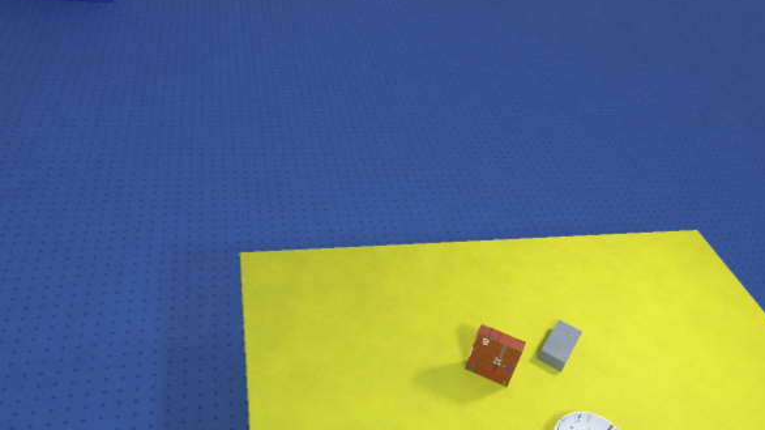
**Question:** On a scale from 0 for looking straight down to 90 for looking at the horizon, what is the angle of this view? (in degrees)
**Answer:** Approx. 51 degrees.

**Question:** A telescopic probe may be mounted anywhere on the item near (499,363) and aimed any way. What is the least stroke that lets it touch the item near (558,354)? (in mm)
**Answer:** Approx. 68 millimetres.

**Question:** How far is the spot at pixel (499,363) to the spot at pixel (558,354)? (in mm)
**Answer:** Approx. 124 millimetres.

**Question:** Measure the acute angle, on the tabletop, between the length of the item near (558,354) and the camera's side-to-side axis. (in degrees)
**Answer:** Approx. 57 degrees.

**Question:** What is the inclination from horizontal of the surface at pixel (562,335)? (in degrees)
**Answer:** Approx. 0 degrees.

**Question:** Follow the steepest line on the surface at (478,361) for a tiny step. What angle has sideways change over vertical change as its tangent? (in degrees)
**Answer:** Approx. 0 degrees.

